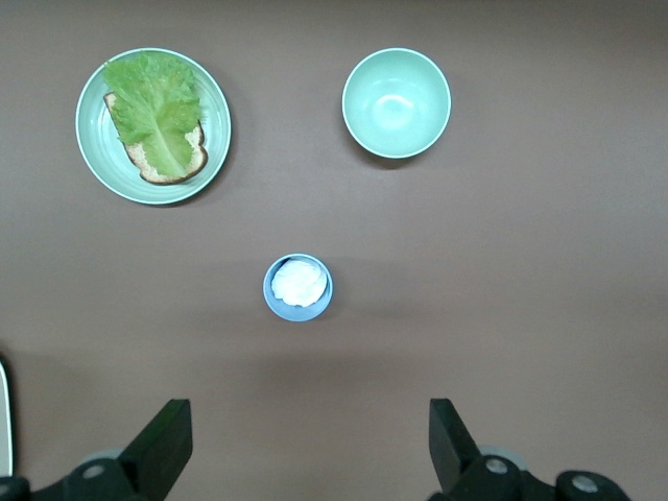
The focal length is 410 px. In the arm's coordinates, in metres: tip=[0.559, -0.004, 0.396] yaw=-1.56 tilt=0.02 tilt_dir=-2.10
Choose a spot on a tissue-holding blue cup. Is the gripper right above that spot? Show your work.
Tissue-holding blue cup: pixel (295, 313)
Spot straight below the gripper: (324, 275)
Error right in the image ≈ -0.039 m
Error up in the image ≈ -0.053 m
Image right, in the arm's axes = (cos(yaw), sin(yaw)) = (cos(-1.56), sin(-1.56)) = (0.011, -1.000)
Image up, in the arm's axes = (-sin(yaw), cos(yaw)) = (1.000, 0.011)
Move = error right * image right + error up * image up = -0.039 * (0.011, -1.000) + (-0.053) * (1.000, 0.011) = (-0.053, 0.038) m
New position = tip + move = (0.559, -0.004) + (-0.053, 0.038) = (0.506, 0.034) m
Length of the move = sqrt((-0.053)^2 + 0.038^2) = 0.065 m
Lined up (within 0.02 m)? 0.065 >= 0.02, so no
